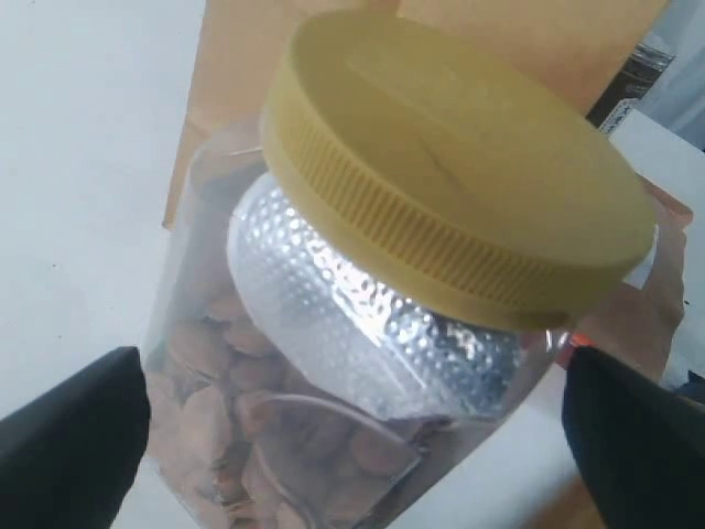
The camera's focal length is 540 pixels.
[INFO] fingertip line-up move for the jar near x=394, y=241: Right by 0.2 in, up by 1.6 in.
